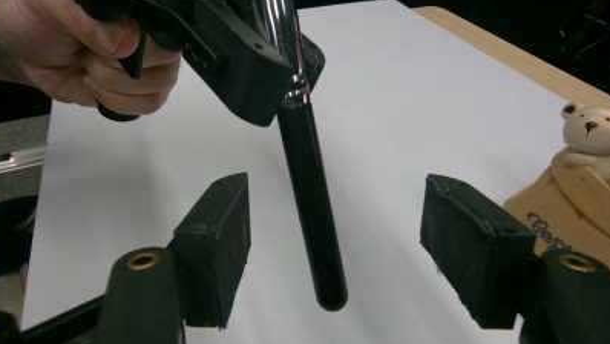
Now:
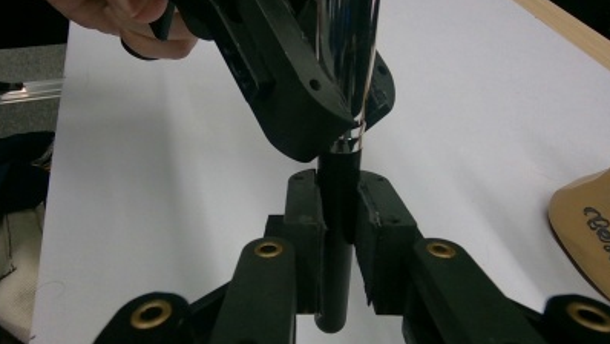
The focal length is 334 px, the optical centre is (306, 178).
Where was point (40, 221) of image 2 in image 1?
[24, 281]
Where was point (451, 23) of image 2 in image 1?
[403, 62]
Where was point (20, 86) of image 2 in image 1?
[8, 156]
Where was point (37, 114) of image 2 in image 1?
[25, 182]
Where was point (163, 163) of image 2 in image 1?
[142, 213]
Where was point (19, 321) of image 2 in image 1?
out of view
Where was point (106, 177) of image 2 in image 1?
[88, 231]
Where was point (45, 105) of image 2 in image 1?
[33, 172]
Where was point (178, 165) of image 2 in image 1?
[156, 213]
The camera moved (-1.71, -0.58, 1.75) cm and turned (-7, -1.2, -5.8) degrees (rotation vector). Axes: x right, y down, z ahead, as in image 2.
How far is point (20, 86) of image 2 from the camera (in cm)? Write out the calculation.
Match in image 1: (8, 156)
Lens distortion: small
Without the rotation = (8, 156) rotated by (7, 1.2, 5.8) degrees = (20, 85)
Parallax in y = 85 − 86 = -1 px, too small to triangulate
Depth by eye ≈ 112.6 cm
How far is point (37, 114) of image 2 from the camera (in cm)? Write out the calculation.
Match in image 1: (25, 182)
Lens distortion: small
Without the rotation = (25, 182) rotated by (7, 1.2, 5.8) degrees = (37, 113)
Parallax in y = 113 − 114 = -1 px, too small to triangulate
Depth by eye ≈ 106.8 cm
